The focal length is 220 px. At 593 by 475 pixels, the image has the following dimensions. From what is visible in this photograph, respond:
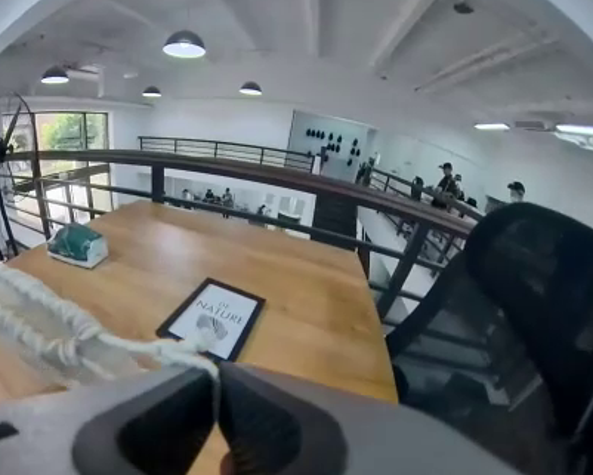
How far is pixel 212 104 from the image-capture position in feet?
17.97

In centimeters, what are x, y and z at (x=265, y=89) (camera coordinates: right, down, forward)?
(-57.7, -380.3, 530.2)

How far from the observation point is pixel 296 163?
6.35 meters

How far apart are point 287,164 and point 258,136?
3.701ft

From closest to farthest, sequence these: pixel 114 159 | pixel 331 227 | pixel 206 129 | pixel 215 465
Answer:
pixel 215 465, pixel 114 159, pixel 331 227, pixel 206 129

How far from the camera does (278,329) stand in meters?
0.44

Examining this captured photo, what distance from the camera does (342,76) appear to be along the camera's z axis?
5.05 meters

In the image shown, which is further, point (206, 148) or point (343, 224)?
point (206, 148)

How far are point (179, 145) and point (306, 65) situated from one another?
13.703ft

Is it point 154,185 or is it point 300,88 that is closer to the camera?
point 154,185

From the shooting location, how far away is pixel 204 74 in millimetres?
4941

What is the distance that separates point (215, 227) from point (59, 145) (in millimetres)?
6518

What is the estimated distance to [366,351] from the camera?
453mm

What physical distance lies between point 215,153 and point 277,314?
6632 mm

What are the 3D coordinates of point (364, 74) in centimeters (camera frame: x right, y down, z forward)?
(182.4, -380.2, 499.5)

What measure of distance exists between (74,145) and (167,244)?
265.23 inches

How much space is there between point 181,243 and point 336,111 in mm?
6110

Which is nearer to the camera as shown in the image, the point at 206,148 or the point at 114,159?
the point at 114,159

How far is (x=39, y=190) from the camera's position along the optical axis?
1.03 m

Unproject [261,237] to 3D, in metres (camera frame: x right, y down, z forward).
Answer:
(-0.126, -0.001, 0.810)

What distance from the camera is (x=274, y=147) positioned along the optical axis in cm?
605.6

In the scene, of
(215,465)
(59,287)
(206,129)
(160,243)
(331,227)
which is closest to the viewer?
(215,465)

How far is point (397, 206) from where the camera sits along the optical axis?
36.97 inches
